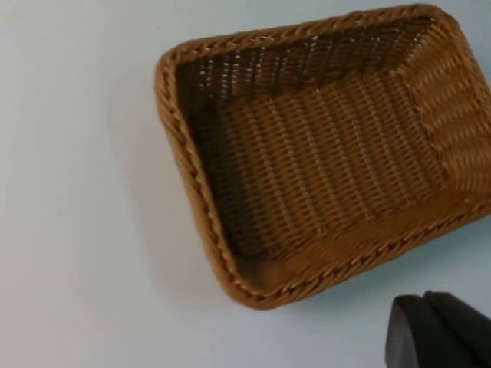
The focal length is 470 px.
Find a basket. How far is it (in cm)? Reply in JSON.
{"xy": [192, 165], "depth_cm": 33.5}
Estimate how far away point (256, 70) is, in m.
0.403
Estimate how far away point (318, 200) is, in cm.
41.6
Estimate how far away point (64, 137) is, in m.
0.369
